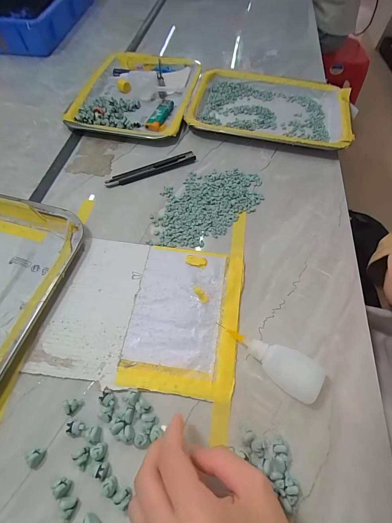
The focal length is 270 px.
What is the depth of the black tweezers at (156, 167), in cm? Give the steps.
Edge pixels: (105, 185), (195, 155)
Physical size parallel to the image plane ≈ 13.7 cm
Size in pixels = sqrt((195 - 105)^2 + (185 - 155)^2) = 95 px
Depth = focal length * physical size / size in pixels = 270 * 13.7 / 95 = 38.9 cm
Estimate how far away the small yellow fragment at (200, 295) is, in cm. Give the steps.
Edge pixels: (194, 286), (206, 302)
Physical size parallel to the image plane ≈ 2.1 cm
Size in pixels = sqrt((206 - 194)^2 + (302 - 286)^2) = 20 px
Depth = focal length * physical size / size in pixels = 270 * 2.1 / 20 = 28.4 cm
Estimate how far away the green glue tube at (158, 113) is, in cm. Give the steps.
Edge pixels: (171, 100), (149, 130)
Physical size parallel to the image plane ≈ 6.3 cm
Size in pixels = sqrt((171 - 149)^2 + (130 - 100)^2) = 37 px
Depth = focal length * physical size / size in pixels = 270 * 6.3 / 37 = 46.0 cm
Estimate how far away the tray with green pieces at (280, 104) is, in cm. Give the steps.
Edge pixels: (191, 98), (351, 120)
Physical size parallel to the image plane ≈ 28.2 cm
Size in pixels = sqrt((351 - 191)^2 + (120 - 98)^2) = 162 px
Depth = focal length * physical size / size in pixels = 270 * 28.2 / 162 = 47.0 cm
